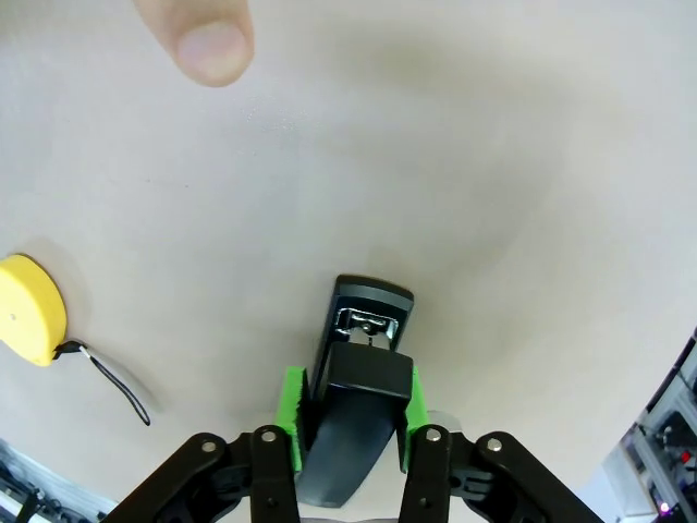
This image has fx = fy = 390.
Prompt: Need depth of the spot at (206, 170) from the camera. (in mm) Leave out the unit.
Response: 144

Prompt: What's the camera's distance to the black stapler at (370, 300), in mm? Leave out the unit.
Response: 155

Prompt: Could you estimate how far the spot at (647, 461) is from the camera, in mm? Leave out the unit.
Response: 1106

